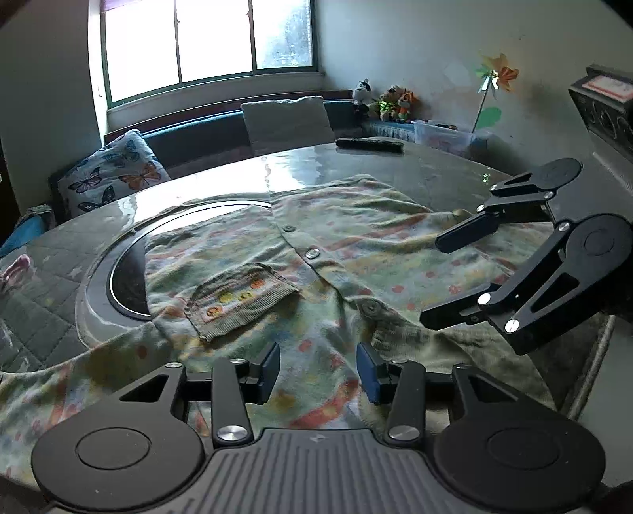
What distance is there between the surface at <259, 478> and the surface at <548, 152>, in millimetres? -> Roughly 1781 mm
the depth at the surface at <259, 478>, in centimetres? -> Roughly 4.7 cm
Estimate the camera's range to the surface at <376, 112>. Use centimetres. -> Roughly 198.1 cm
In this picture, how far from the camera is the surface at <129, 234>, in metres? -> Roughly 0.361 m
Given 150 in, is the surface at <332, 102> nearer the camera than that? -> Yes
